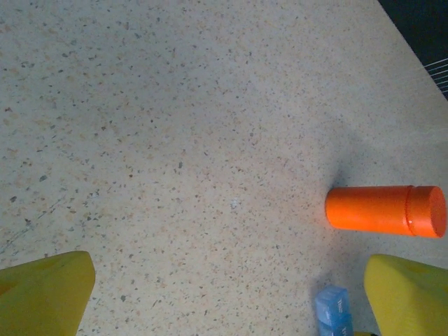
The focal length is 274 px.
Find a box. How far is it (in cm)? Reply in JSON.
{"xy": [333, 313], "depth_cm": 29.3}
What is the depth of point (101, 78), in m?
0.19
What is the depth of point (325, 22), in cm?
36.7
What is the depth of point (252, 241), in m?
0.26
